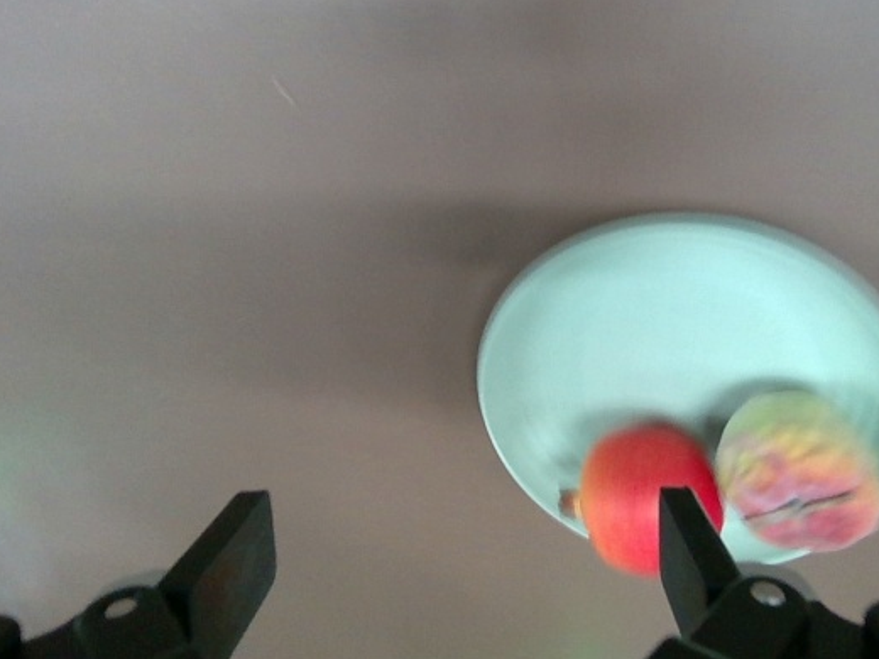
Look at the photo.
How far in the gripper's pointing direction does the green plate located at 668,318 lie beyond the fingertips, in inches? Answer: 7.5 in.
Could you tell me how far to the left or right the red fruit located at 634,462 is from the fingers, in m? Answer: Right by 0.081 m.
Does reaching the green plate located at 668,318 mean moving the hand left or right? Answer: Right.
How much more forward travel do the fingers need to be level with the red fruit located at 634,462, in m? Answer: 0.184 m.
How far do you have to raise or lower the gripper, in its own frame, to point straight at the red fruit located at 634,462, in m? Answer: Down by 0.071 m.
